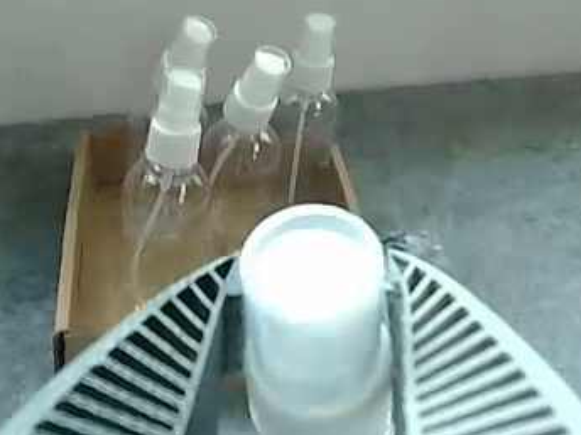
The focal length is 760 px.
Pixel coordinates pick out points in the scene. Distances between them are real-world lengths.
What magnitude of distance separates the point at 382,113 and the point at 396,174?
7.2 centimetres

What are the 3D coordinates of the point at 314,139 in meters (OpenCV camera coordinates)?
(0.014, -0.044, 0.426)

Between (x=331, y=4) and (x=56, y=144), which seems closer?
(x=56, y=144)

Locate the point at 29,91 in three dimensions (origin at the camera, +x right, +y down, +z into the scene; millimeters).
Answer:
(-169, -82, 494)

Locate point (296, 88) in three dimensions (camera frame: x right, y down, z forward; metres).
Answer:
(0.003, -0.069, 0.402)

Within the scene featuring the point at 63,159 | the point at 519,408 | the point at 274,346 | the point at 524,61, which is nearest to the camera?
the point at 519,408

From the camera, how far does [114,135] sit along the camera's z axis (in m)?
0.442

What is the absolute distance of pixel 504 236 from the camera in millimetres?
487

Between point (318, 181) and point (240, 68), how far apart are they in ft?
0.459

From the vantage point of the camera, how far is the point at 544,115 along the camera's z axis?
0.609m

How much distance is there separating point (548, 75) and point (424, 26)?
0.145 metres

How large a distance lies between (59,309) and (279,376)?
0.755ft

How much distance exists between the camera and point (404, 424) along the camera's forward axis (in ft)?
0.317

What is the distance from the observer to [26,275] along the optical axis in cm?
39.9

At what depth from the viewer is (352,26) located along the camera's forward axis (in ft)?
1.833

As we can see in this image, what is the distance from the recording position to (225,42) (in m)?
0.526

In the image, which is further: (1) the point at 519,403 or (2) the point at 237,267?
(2) the point at 237,267

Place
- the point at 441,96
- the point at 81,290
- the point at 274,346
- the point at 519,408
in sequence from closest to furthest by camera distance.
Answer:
the point at 519,408 < the point at 274,346 < the point at 81,290 < the point at 441,96

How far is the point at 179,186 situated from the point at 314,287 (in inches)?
8.78

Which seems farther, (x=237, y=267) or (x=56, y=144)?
(x=56, y=144)

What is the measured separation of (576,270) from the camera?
47.6cm

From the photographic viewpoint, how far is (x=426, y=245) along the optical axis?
468mm
